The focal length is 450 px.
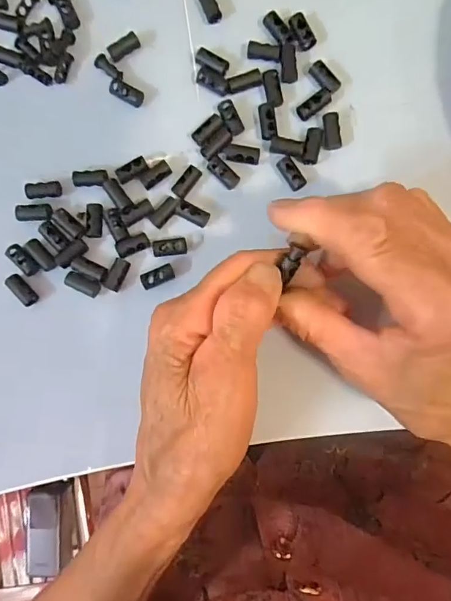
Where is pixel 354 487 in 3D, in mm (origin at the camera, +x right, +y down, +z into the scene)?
(103, 150, 360)

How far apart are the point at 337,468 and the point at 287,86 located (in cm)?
29.4

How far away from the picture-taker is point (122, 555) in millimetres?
200

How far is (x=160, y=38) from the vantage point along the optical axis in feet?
0.845

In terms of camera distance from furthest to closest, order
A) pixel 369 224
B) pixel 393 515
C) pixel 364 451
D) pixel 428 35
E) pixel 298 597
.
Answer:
pixel 364 451 → pixel 393 515 → pixel 428 35 → pixel 298 597 → pixel 369 224

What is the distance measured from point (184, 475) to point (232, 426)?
28mm

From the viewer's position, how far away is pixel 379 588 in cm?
26.6

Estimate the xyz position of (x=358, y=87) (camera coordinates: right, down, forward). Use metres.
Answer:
(0.073, -0.117, 0.249)

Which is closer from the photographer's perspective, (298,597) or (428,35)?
(298,597)

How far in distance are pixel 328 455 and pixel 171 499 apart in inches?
9.17

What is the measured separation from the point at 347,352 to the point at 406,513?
0.743ft

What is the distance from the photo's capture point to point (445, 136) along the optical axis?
243 mm

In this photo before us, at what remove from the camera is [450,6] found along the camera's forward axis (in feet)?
0.808

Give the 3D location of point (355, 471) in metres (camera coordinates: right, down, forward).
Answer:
(0.107, 0.141, 0.372)

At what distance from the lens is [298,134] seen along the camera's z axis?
9.84 inches

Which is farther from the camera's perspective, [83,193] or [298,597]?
[83,193]

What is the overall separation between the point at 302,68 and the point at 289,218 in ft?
0.393

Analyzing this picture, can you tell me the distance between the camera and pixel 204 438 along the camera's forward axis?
17.3 centimetres

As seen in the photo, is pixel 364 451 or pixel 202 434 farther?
pixel 364 451

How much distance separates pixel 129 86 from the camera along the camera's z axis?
25.3 cm

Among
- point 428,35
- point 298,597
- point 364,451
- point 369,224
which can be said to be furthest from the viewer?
point 364,451

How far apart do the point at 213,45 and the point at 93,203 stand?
0.366 feet

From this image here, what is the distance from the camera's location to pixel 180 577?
0.973 ft
